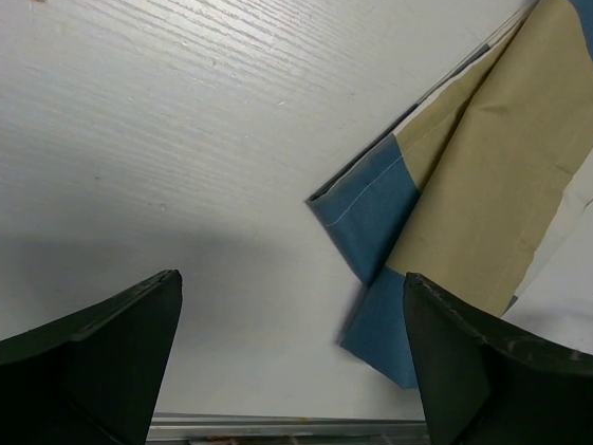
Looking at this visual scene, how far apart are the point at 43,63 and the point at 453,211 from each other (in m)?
0.238

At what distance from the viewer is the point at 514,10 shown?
0.869 feet

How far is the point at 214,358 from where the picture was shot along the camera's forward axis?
0.266 meters

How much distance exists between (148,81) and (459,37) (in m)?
0.186

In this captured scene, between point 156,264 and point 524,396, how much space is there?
0.204 meters

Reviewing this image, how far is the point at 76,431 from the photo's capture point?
0.084m

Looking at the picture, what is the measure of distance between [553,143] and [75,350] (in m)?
0.329

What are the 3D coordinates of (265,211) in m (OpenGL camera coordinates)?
(-0.018, 0.006, -0.246)

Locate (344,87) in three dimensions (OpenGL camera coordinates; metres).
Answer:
(0.027, 0.078, -0.240)

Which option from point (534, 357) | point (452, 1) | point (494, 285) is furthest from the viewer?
point (494, 285)

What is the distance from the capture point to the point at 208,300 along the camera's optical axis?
0.825ft

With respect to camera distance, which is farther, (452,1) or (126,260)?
(452,1)

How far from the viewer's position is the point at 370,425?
0.343m

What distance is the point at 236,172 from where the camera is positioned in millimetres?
233

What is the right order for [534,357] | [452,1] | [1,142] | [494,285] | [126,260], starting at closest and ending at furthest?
[534,357]
[1,142]
[126,260]
[452,1]
[494,285]

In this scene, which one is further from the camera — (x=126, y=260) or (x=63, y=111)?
(x=126, y=260)

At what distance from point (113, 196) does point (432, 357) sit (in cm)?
17.3

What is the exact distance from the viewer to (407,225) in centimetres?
27.2

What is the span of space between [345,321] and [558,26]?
0.237 metres

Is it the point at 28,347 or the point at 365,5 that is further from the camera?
the point at 365,5

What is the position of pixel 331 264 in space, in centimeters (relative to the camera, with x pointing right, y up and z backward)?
(2.3, -2.8, -27.6)

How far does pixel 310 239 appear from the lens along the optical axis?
263mm

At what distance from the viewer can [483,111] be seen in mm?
266
